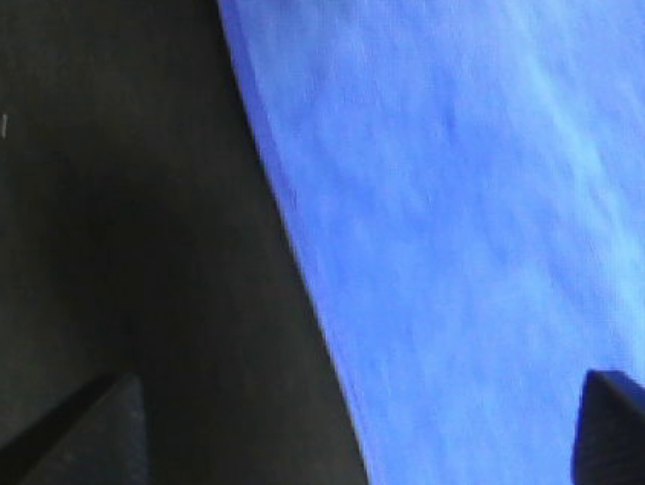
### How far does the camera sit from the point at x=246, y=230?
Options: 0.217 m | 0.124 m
0.217 m

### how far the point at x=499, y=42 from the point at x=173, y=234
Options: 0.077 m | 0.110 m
0.110 m

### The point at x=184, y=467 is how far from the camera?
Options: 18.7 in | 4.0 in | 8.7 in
8.7 in

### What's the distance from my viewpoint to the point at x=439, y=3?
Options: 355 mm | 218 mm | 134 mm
218 mm

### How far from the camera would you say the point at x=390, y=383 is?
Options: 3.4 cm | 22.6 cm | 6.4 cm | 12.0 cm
22.6 cm

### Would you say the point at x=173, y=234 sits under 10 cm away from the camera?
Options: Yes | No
No

